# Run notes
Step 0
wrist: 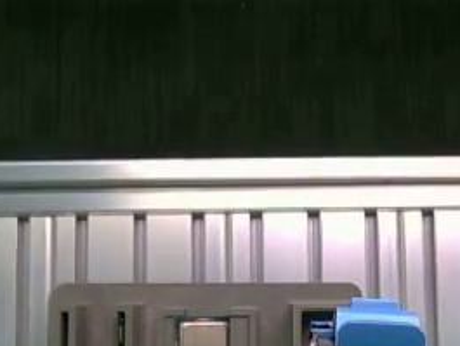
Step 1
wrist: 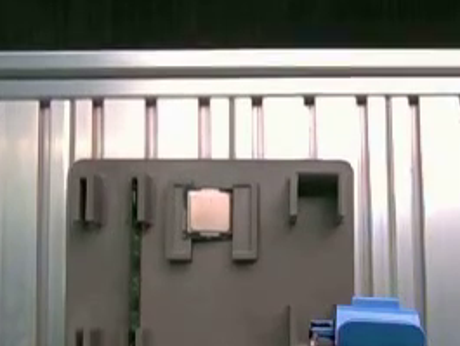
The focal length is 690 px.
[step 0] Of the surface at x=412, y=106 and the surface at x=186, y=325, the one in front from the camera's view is the surface at x=186, y=325.
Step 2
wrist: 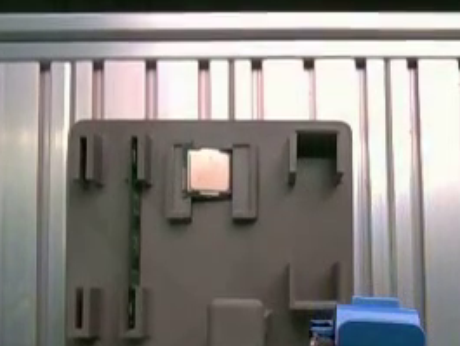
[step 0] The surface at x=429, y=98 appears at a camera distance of one hundred thirty-three centimetres.
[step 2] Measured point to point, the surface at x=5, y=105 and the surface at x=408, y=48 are thirty-one centimetres apart.
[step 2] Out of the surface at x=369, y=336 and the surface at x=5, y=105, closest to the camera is the surface at x=369, y=336.
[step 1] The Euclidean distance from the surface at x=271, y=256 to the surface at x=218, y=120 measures eleven centimetres.
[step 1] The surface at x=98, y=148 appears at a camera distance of fifty-three centimetres.
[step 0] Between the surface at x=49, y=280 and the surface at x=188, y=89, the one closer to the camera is the surface at x=49, y=280.
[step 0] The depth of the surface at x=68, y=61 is one hundred forty centimetres.
